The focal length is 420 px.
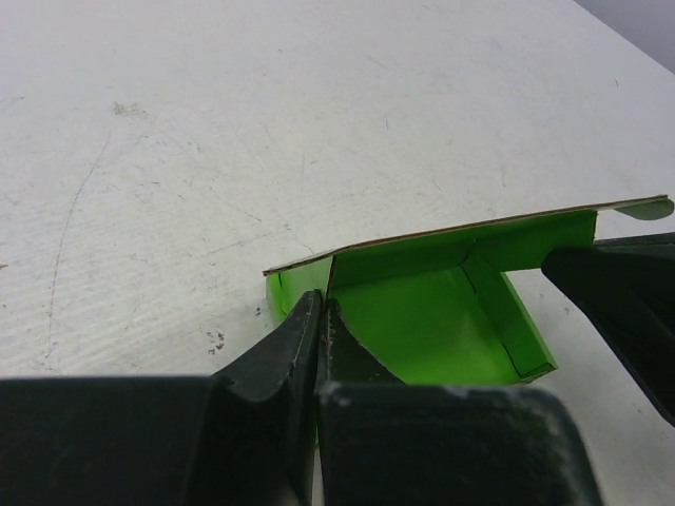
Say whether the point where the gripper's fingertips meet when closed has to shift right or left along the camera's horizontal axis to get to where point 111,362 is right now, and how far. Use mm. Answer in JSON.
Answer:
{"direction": "left", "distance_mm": 95}

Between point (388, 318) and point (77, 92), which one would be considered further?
point (77, 92)

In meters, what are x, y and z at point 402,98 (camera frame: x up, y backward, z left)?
(0.134, -0.348, -0.056)

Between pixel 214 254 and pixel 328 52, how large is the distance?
232mm

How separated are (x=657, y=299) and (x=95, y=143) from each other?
11.35 inches

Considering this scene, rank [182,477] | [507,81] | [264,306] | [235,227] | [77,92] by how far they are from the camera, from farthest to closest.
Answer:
1. [507,81]
2. [77,92]
3. [235,227]
4. [264,306]
5. [182,477]

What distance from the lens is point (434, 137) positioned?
32.8cm

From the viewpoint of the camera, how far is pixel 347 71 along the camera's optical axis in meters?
0.351

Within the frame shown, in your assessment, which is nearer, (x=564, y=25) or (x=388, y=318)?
(x=388, y=318)

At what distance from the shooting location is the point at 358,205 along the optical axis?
0.269m

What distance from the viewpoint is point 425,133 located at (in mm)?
328

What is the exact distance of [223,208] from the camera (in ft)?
0.799

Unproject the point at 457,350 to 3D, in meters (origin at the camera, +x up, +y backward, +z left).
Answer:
(-0.051, -0.227, -0.067)

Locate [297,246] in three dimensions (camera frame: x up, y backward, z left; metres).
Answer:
(0.007, -0.241, 0.022)

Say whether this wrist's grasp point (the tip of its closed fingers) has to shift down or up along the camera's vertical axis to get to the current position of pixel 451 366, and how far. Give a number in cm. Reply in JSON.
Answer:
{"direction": "down", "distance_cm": 4.1}

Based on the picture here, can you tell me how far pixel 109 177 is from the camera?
237mm

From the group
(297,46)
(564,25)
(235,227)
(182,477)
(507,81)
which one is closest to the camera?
(182,477)

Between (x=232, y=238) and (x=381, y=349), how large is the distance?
0.102m

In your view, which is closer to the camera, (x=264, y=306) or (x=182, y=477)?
(x=182, y=477)

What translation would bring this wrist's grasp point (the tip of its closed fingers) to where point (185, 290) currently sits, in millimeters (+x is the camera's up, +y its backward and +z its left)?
(1, -61, 71)

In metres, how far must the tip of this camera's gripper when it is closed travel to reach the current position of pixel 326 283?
0.013

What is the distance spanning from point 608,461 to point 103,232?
11.33 inches

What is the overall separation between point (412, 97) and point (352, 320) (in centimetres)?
22.1

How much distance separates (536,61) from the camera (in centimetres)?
44.5

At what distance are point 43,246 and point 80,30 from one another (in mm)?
194

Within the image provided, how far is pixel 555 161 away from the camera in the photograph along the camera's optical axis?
0.347 metres

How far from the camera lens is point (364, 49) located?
37.8 centimetres
